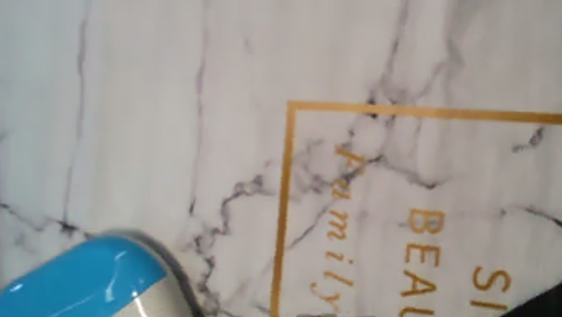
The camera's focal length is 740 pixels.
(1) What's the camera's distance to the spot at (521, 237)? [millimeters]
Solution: 368
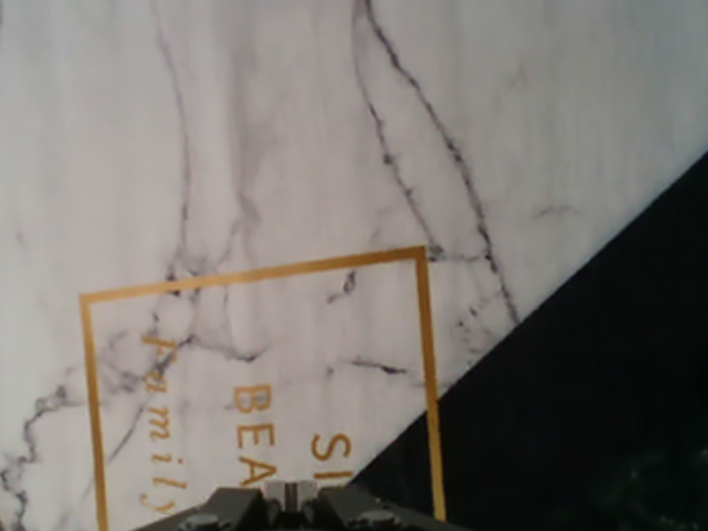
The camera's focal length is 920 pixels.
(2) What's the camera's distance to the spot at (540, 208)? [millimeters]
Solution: 393
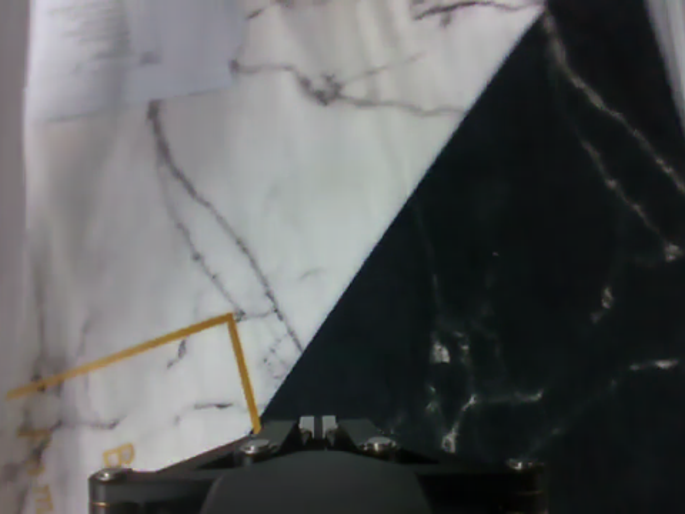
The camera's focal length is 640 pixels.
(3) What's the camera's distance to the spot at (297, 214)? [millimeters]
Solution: 416
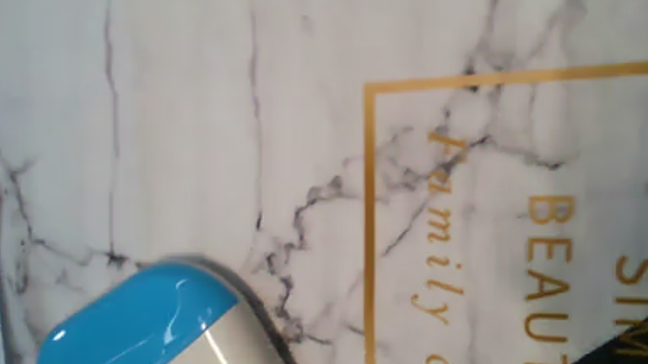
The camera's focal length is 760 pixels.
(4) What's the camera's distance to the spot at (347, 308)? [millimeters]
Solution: 378
